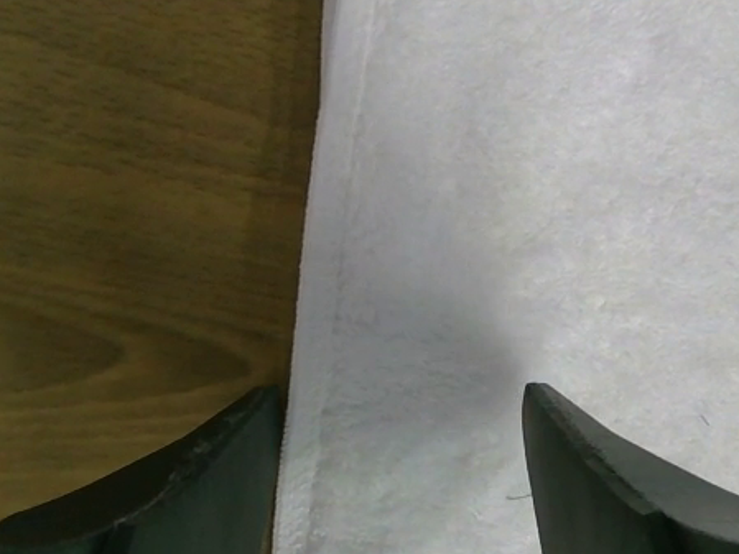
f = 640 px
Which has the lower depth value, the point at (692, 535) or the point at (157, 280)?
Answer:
point at (692, 535)
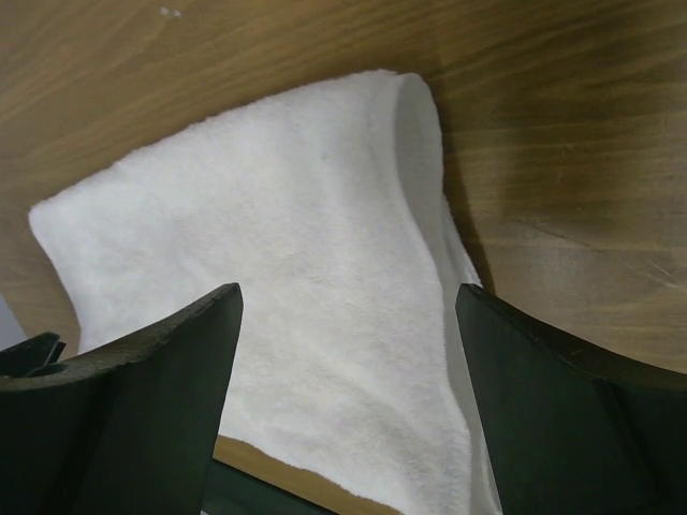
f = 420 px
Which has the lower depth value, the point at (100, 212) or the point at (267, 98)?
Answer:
point at (267, 98)
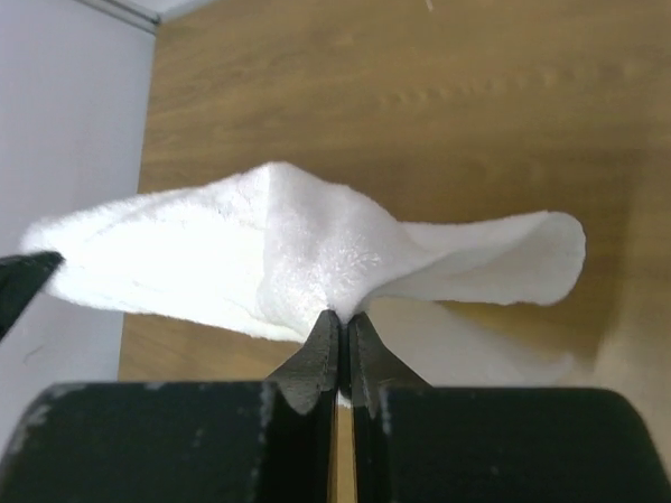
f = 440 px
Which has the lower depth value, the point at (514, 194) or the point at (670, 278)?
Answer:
point at (670, 278)
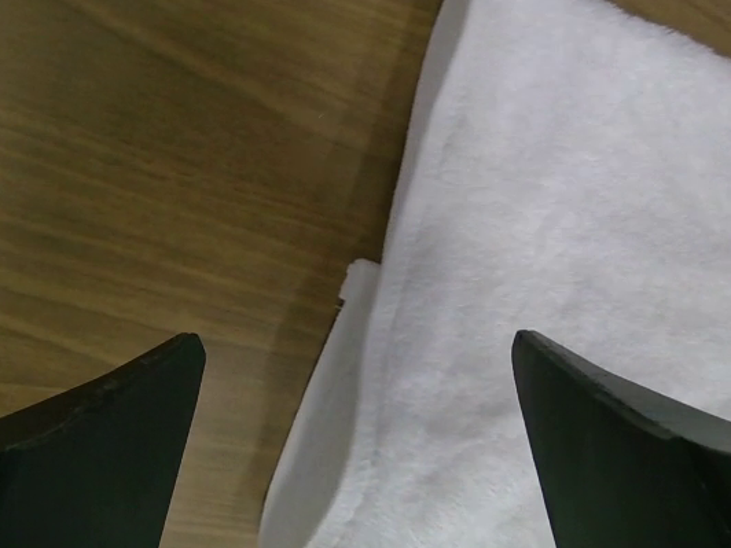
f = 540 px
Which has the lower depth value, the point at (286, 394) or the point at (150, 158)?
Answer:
point at (150, 158)
